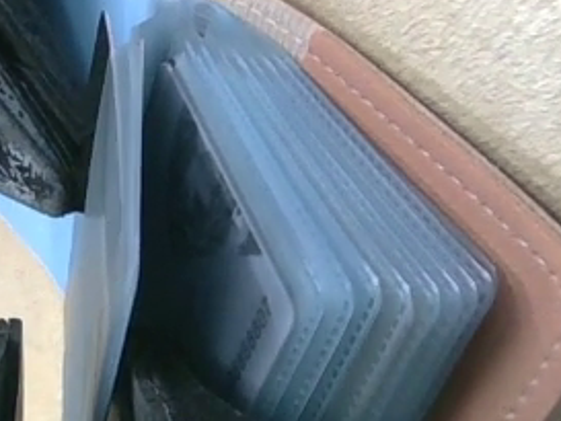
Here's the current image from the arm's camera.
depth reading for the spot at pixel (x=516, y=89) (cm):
11.7
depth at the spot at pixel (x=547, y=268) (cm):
11.1
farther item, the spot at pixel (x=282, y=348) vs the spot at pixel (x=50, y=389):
spot at pixel (x=50, y=389)
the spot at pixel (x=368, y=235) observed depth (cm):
11.4
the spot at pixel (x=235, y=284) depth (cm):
11.9
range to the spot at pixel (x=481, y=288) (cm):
11.2
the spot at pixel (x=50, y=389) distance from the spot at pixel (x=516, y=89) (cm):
17.1
